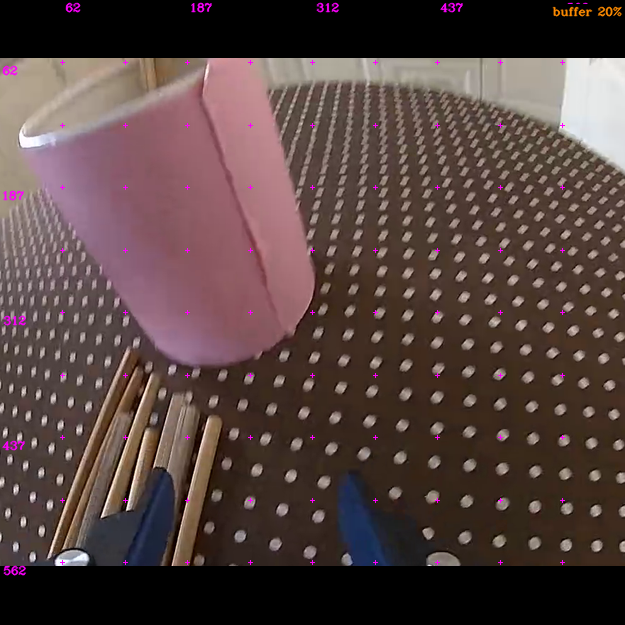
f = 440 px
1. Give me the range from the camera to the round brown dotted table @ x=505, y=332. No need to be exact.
6 inches.
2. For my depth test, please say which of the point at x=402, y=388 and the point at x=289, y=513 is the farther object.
The point at x=402, y=388.
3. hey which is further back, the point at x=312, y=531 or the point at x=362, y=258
The point at x=362, y=258.
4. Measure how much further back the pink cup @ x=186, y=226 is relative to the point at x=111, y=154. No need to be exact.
1 inch.
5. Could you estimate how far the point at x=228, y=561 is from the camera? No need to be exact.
5 inches.
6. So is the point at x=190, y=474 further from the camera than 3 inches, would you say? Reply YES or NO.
YES.
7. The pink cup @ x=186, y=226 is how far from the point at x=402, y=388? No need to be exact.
4 inches.
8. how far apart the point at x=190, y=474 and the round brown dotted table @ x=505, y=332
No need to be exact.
5 inches.
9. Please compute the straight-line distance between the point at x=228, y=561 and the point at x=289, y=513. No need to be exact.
1 inch.
